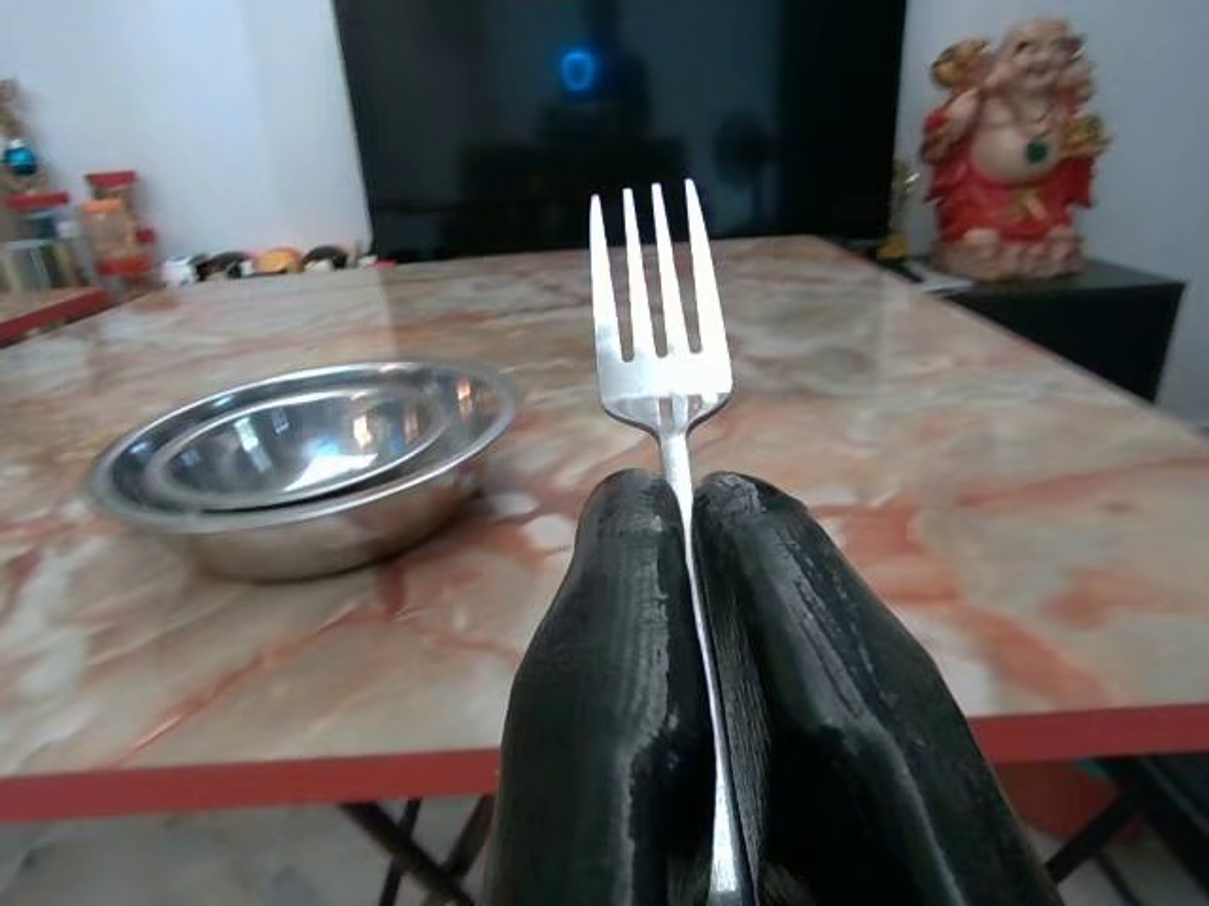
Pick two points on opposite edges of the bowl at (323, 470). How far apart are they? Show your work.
Physical size ≈ 13.7 cm
Edge pixels: (113, 515), (502, 433)
Apparent size = √((502 - 113)² + (515 - 433)²) = 398 px
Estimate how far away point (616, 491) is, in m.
0.091
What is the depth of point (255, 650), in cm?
25.8
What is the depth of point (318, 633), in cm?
26.4
